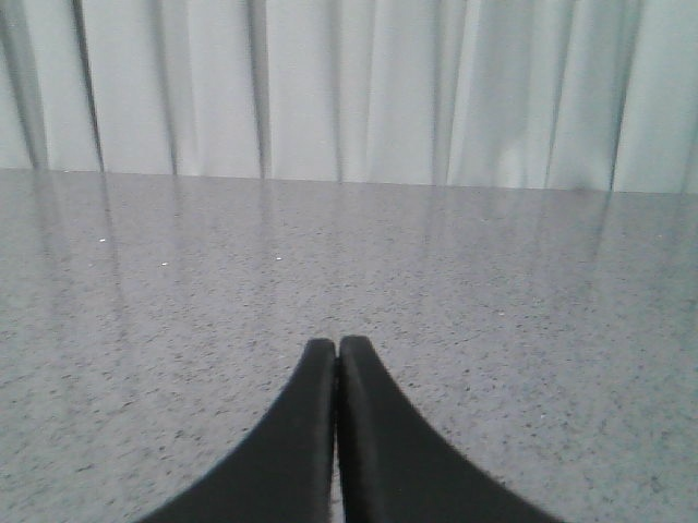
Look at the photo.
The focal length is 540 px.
[INFO] the point at [99, 471] depth: 26.5 cm
[INFO] distance camera to the point at [690, 111]: 74.4 cm
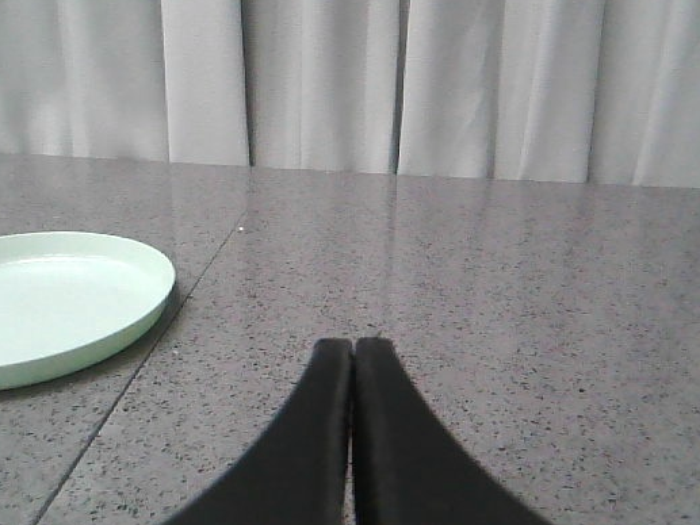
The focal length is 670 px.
[INFO] the point at [615, 504] depth: 29.2 cm
[INFO] distance camera to the point at [616, 459]: 31.9 cm
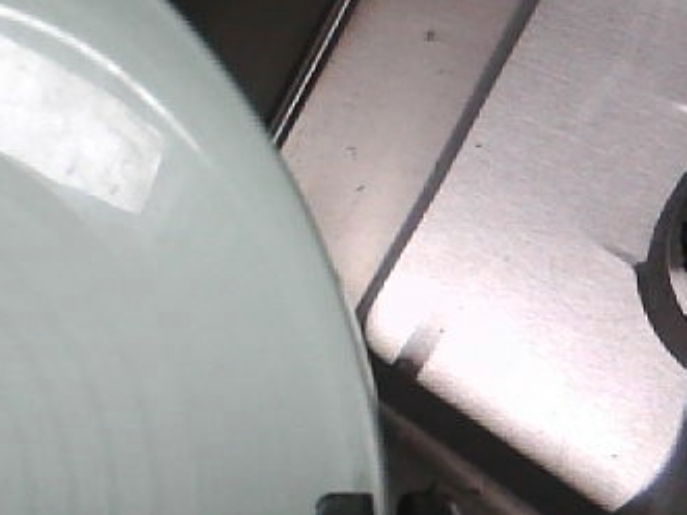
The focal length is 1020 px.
[INFO] the point at [611, 422] depth: 45.3 cm
[INFO] distance camera to the point at [264, 385]: 14.4 cm
